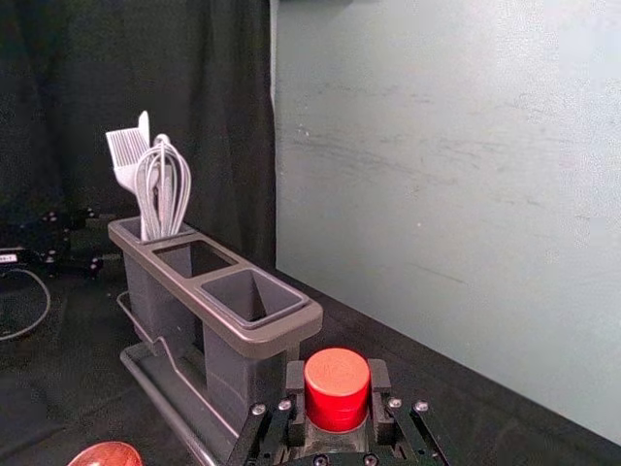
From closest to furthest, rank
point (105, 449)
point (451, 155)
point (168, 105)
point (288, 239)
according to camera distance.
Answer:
point (105, 449) → point (451, 155) → point (168, 105) → point (288, 239)

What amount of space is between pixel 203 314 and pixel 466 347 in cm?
68.6

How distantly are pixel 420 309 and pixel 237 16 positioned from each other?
2.541 feet

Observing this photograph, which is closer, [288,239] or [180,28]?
[180,28]

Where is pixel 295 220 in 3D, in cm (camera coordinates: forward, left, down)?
(103.2, 3.9, -3.5)

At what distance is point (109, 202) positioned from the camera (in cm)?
87.8

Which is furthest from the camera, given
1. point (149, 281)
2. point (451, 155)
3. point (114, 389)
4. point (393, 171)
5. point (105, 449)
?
point (393, 171)

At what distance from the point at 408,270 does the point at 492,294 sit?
17.4 centimetres

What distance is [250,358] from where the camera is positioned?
0.740ft

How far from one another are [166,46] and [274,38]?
252mm

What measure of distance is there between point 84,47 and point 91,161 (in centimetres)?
22.8

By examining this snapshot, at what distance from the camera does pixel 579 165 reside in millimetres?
569

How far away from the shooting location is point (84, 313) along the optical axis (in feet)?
1.62

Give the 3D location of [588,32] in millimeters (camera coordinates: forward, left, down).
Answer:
(524, -385, -279)

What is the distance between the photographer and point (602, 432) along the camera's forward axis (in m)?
0.64

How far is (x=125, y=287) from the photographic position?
0.56 meters

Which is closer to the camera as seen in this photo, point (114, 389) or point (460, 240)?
point (114, 389)

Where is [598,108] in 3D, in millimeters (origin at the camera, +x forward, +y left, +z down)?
(538, -409, -179)

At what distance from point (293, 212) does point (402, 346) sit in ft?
2.01

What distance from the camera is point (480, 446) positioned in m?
0.35

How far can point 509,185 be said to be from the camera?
0.64 m

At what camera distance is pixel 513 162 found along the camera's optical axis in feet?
2.07

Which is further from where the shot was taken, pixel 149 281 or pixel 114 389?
pixel 114 389
